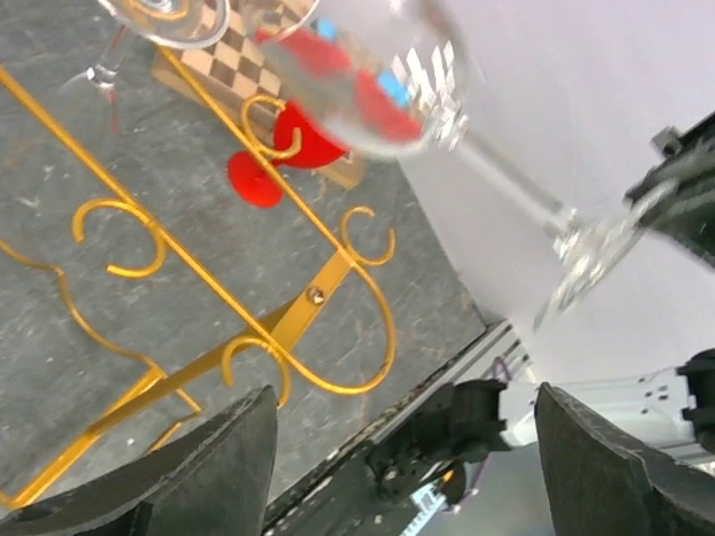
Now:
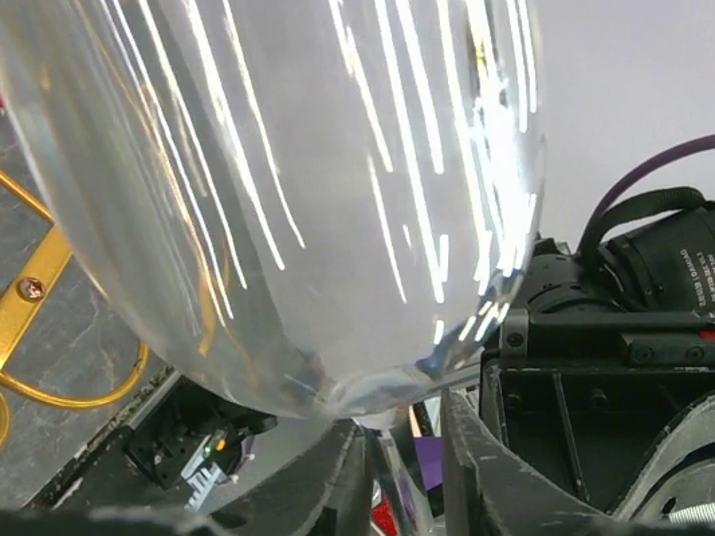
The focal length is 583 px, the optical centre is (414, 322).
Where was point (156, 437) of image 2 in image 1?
[393, 455]
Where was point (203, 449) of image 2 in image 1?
[433, 477]
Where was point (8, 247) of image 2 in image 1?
[303, 278]
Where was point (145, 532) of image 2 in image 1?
on the gripper
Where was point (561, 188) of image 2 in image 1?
out of view
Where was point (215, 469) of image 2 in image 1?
[440, 495]
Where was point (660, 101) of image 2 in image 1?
out of view
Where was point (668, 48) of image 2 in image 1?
out of view
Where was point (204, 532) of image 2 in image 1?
on the gripper
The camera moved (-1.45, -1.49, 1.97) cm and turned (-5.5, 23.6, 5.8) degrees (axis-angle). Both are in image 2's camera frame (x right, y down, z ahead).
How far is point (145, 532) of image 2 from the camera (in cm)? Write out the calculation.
Match in image 1: it moves with the camera, so can't triangulate
Depth by eye ≈ 3.3 cm
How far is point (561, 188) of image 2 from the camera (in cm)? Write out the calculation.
Match in image 1: out of view, so can't triangulate
Depth by eye ≈ 79.6 cm
